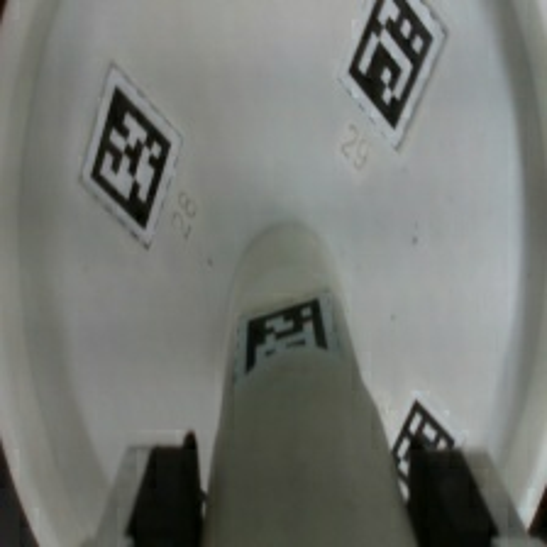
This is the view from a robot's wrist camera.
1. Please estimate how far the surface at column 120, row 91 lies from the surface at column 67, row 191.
2.8 centimetres.
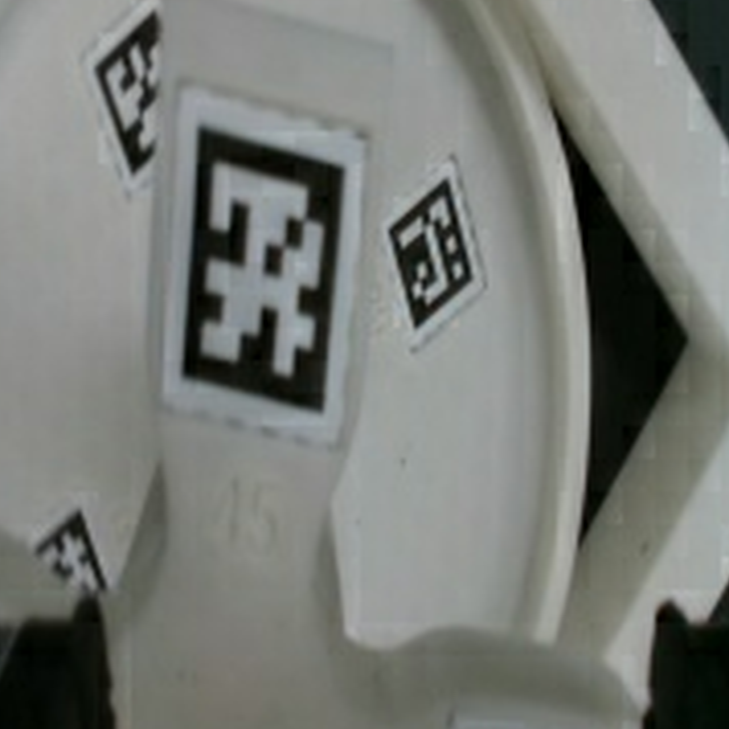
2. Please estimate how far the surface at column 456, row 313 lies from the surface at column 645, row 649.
7.7 centimetres.
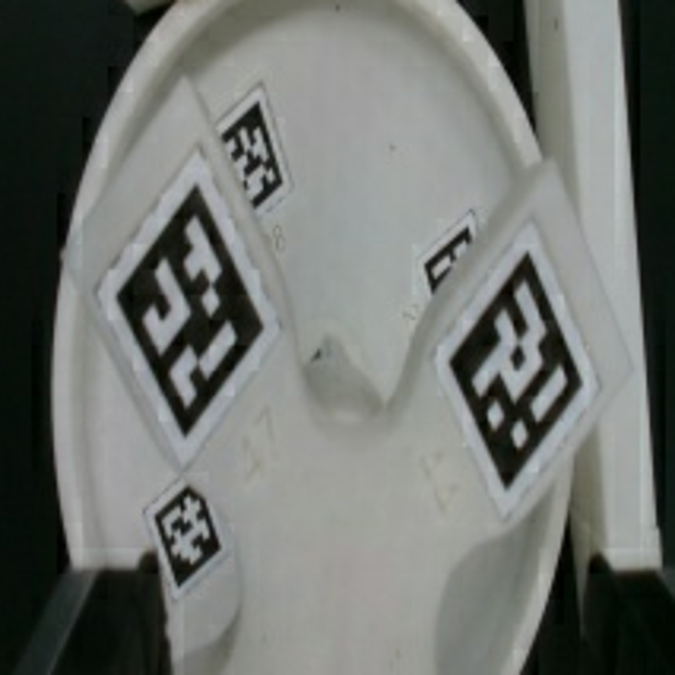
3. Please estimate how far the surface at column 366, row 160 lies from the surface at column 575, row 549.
13.2 centimetres.
